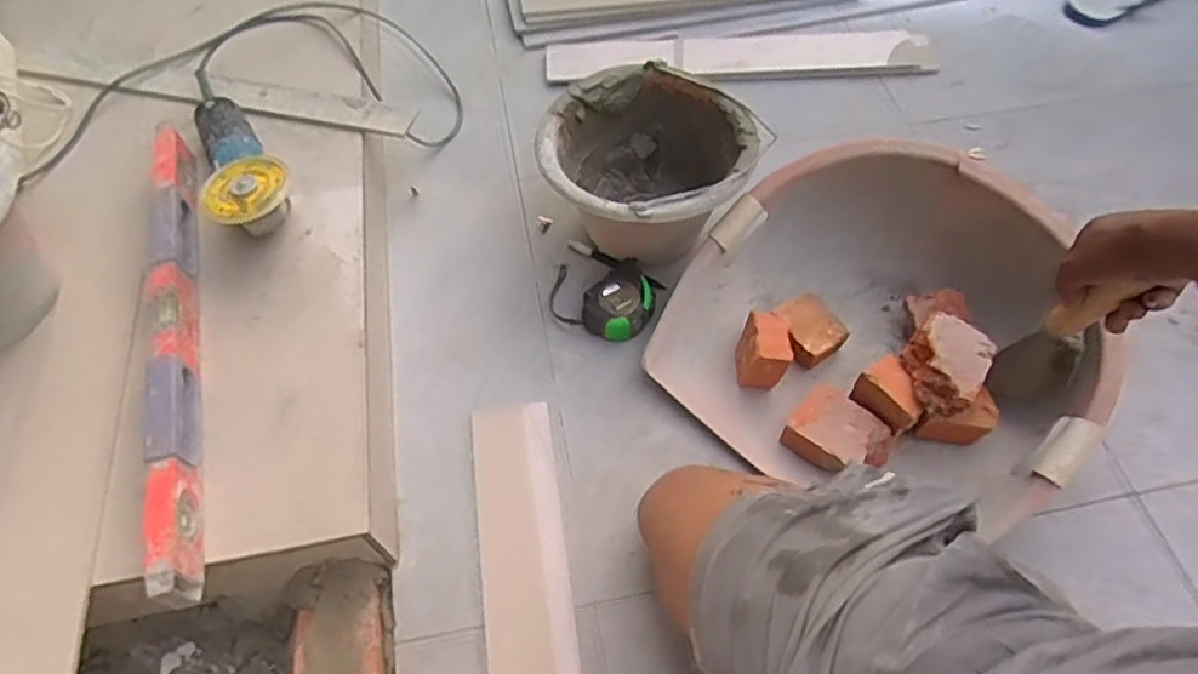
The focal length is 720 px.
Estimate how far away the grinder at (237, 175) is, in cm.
85.9
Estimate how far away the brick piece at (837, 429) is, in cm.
78.2
